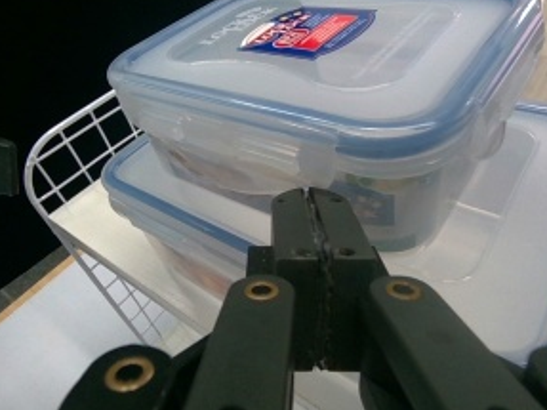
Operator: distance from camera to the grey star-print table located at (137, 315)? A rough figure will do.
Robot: Not visible.
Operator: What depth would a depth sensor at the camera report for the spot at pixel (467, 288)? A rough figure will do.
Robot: 10 centimetres.
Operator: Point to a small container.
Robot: (336, 77)
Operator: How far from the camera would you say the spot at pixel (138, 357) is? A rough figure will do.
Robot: 6 centimetres.
